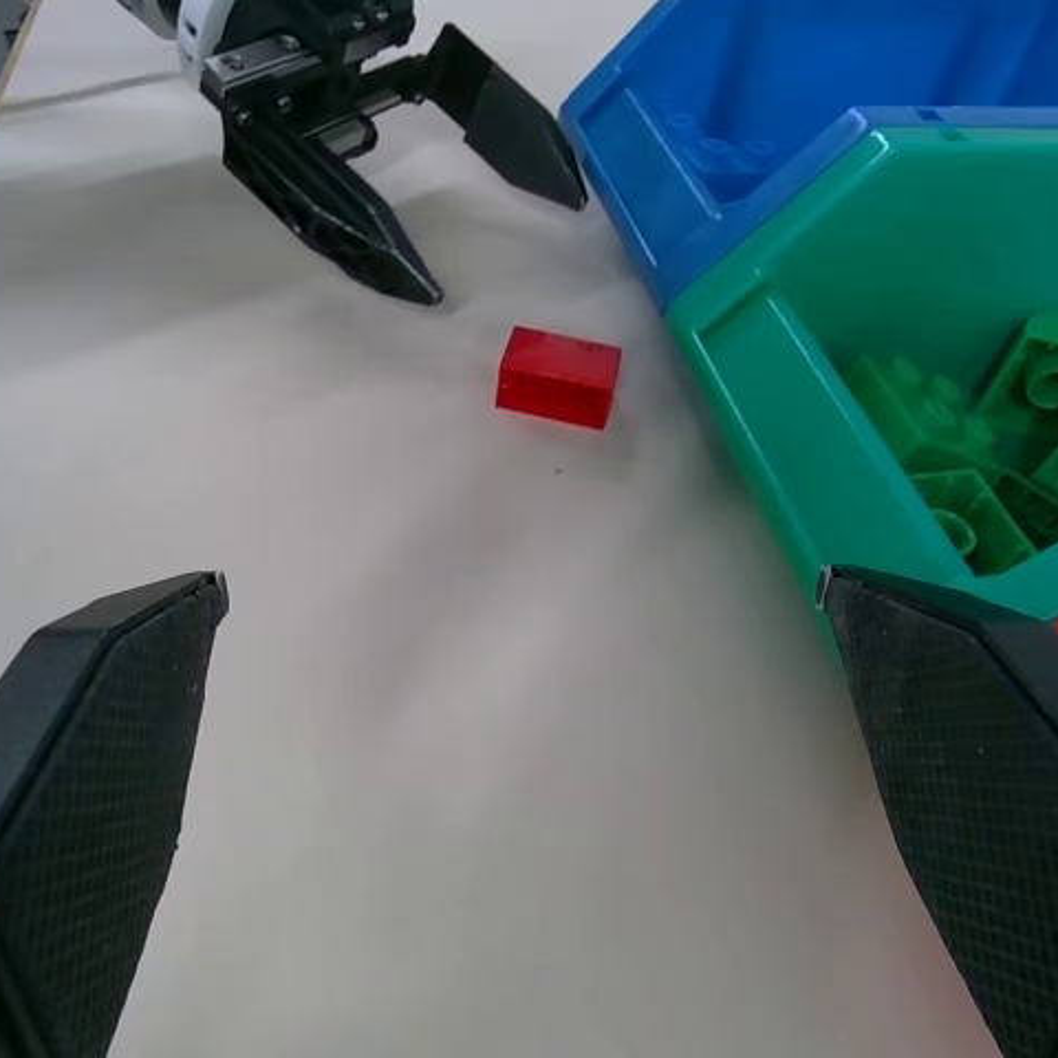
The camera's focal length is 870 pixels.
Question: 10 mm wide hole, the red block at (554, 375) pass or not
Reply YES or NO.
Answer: NO

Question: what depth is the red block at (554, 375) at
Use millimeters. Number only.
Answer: 242

